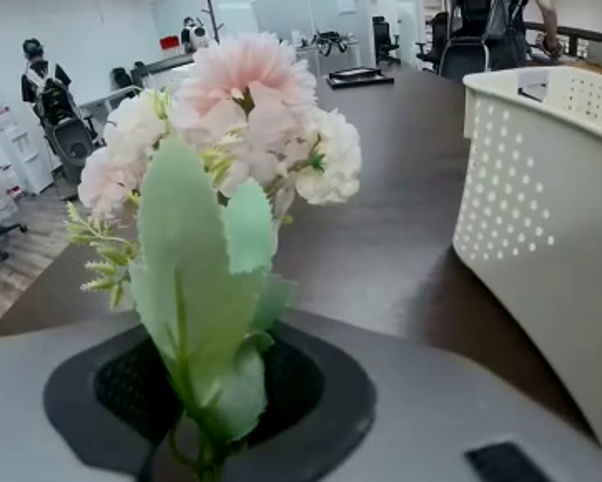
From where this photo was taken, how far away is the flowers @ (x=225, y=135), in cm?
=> The flowers @ (x=225, y=135) appears at a camera distance of 8.7 centimetres.
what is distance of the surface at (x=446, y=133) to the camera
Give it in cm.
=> From where the picture was taken, the surface at (x=446, y=133) is about 41.7 centimetres away.
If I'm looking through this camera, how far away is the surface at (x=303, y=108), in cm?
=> The surface at (x=303, y=108) lies at roughly 9.9 centimetres from the camera.
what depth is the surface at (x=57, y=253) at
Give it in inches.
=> The distance between the lens and the surface at (x=57, y=253) is 50.4 inches.
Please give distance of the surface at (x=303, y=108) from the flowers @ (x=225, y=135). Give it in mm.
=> The direct distance between the surface at (x=303, y=108) and the flowers @ (x=225, y=135) works out to 37 millimetres.
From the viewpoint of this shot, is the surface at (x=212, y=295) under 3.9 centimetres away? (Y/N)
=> N
